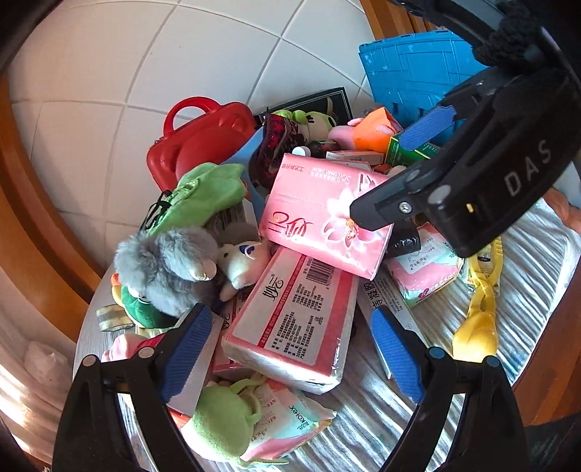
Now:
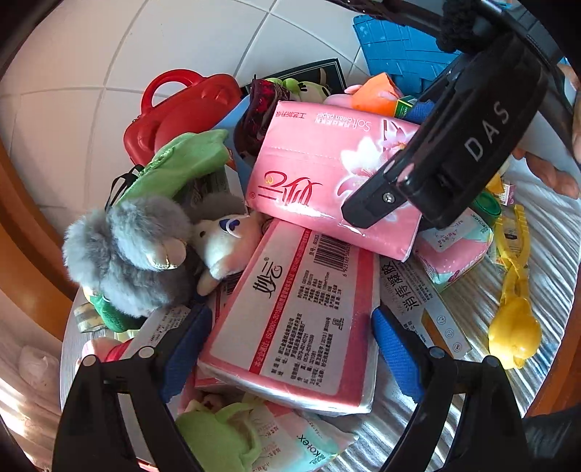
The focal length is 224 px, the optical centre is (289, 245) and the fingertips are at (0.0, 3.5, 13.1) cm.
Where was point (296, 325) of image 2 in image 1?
[290, 319]
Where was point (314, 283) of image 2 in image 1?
[304, 293]
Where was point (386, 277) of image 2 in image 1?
[366, 292]
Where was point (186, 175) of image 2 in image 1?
[212, 208]
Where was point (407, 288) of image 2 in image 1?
[382, 301]
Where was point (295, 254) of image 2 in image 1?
[292, 272]
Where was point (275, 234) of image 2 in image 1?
[279, 257]
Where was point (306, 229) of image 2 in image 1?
[302, 255]
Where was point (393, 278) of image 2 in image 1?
[372, 293]
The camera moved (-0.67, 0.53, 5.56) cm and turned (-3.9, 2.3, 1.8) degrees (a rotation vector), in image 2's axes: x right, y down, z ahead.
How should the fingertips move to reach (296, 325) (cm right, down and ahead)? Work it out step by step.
In image 1: (290, 319)
Lens distortion: small
Without the rotation = (290, 319) rotated by (3.9, -2.3, -1.8) degrees = (283, 303)
Disparity in y = 303 - 325 = -22 px
Pixels from centre = 303 - 245 = 58 px
Depth = (focal length * move down - pixels from centre * move ahead) / disparity = (224 * 0.53 - 58 * 5.56) / (-22) = (118.72 - 322.48) / (-22) = -203.76 / (-22) = 9.3 cm
Right of the camera = (x - centre x) * depth / focal length = (296 - 289) * 9.3 / 224 = 0.3 cm
Down from the camera = (y - centre y) * depth / focal length = (325 - 245) * 9.3 / 224 = 3.3 cm
Offset = (right, down, depth) - fingertips = (0.3, 3.3, 9.3) - (0.0, 3.5, 13.1) = (0.3, -0.2, -3.8) cm
Between the fingers? maybe
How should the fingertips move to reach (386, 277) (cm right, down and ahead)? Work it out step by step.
In image 1: (366, 292)
Lens distortion: small
Without the rotation = (366, 292) rotated by (3.9, -2.3, -1.8) degrees = (356, 274)
Disparity in x = 356 - 386 = -30 px
Pixels from centre = 356 - 289 = 67 px
Depth = (focal length * move right - pixels from centre * move ahead) / disparity = (224 * (-0.67) - 67 * 5.56) / (-30) = (-150.08 - 372.52) / (-30) = -522.6 / (-30) = 17.4 cm
Right of the camera: about 8.2 cm
Down from the camera: about 2.6 cm
Offset = (right, down, depth) - fingertips = (8.2, 2.6, 17.4) - (0.0, 3.5, 13.1) = (8.2, -0.9, 4.3) cm
Between the fingers? no
